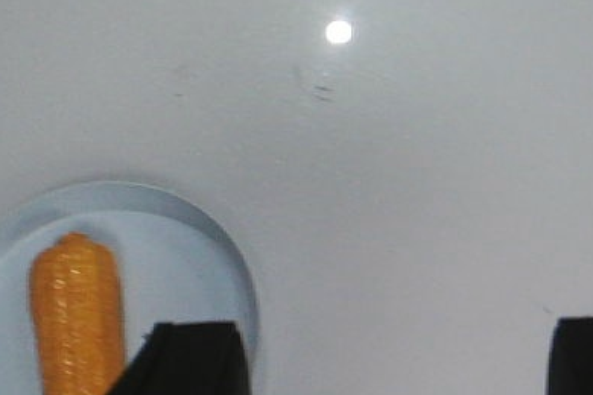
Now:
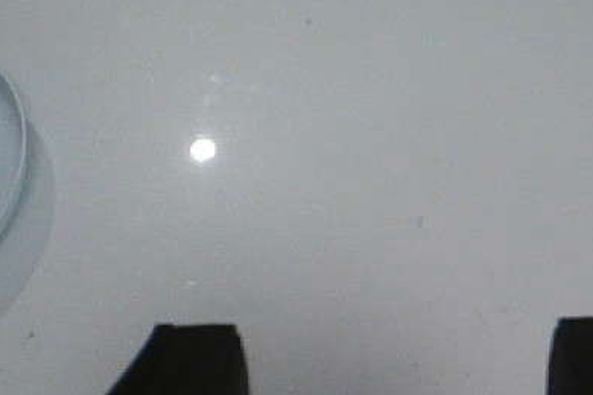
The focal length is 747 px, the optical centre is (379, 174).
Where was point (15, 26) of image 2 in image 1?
[277, 216]
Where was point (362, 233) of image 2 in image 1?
out of view
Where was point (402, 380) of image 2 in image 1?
out of view
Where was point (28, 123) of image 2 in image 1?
[263, 338]
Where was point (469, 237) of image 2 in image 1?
out of view
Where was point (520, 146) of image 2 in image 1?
out of view
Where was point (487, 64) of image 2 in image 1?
out of view
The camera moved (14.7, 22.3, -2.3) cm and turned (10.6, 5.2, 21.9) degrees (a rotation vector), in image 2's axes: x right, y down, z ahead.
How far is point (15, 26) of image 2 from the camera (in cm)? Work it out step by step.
Same point in image 1: (277, 216)
Lens distortion: small
Without the rotation = (277, 216) rotated by (-10.6, -5.2, -21.9) degrees = (255, 407)
Shift in y = 407 − 26 = 381 px
Pixels from centre = 407 − 174 = 233 px
Depth = (focal length × move down − pixels from centre × move ahead) ÷ shift = (747 × 22.3 − 233 × (-2.3)) ÷ 381 = (16658.1 − (-535.9)) ÷ 381 = 17194 ÷ 381 = 45.1 cm
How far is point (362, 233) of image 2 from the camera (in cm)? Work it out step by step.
Same point in image 1: out of view, so can't triangulate
Estimated depth ≈ 38.7 cm
